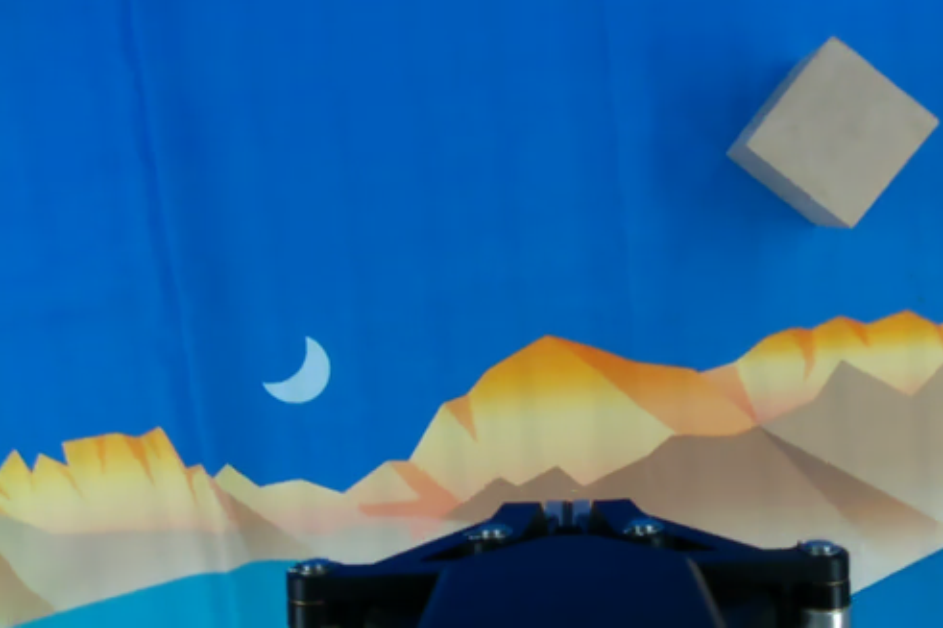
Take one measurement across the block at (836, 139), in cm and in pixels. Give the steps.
Real span ~ 6.2 cm
Edge pixels: (776, 91), (889, 181)
Span in pixels = sqrt((889 - 776)**2 + (181 - 91)**2) = 144 px
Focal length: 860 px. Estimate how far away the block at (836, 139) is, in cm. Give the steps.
Depth = focal length * real span / span in pixels = 860 * 6.2 / 144 = 37.0 cm
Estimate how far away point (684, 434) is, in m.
0.449
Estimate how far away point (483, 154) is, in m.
0.440
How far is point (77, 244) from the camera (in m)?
0.451
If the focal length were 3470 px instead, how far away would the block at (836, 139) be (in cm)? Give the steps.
Depth = focal length * real span / span in pixels = 3470 * 6.2 / 144 = 149.4 cm
